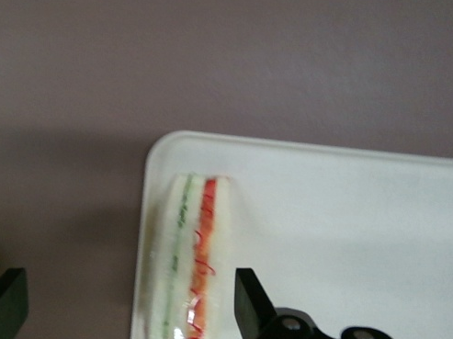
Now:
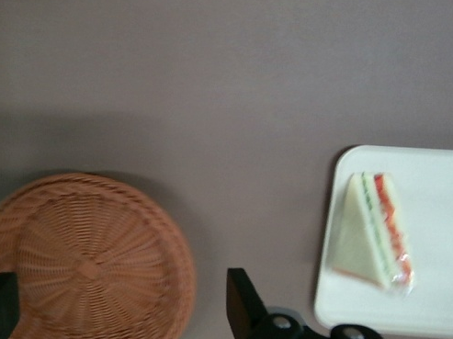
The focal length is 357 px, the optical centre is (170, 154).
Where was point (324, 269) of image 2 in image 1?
[141, 316]
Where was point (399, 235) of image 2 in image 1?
[207, 272]
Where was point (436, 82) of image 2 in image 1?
[293, 41]
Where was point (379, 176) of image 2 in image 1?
[213, 181]
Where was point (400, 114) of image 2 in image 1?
[241, 87]
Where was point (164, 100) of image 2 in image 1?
out of view
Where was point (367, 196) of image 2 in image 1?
[183, 207]
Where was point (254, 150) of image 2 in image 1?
[36, 132]
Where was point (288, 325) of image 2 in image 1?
on the gripper
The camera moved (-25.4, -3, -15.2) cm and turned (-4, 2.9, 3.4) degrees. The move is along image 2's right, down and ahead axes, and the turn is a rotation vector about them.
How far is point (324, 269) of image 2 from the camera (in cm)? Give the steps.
Match in image 1: (141, 316)
Lens distortion: small
Without the rotation = (141, 316) rotated by (4, -2.9, -3.4) degrees = (133, 289)
Parallax in x = 133 − 324 = -191 px
Pixels from centre = 133 − 170 = -37 px
Depth = (focal length × move right − pixels from centre × move ahead) ÷ parallax = (357 × (-25.4) − (-37) × (-15.2)) ÷ (-191) = (-9067.8 − 562.4) ÷ (-191) = -9630.2 ÷ (-191) = 50.4 cm
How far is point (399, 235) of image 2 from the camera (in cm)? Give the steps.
Match in image 1: (207, 272)
Lens distortion: small
Without the rotation = (207, 272) rotated by (4, -2.9, -3.4) degrees = (194, 243)
Parallax in x = 194 − 399 = -205 px
Pixels from centre = 194 − 170 = 24 px
Depth = (focal length × move right − pixels from centre × move ahead) ÷ parallax = (357 × (-25.4) − 24 × (-15.2)) ÷ (-205) = (-9067.8 − (-364.8)) ÷ (-205) = -8703 ÷ (-205) = 42.5 cm
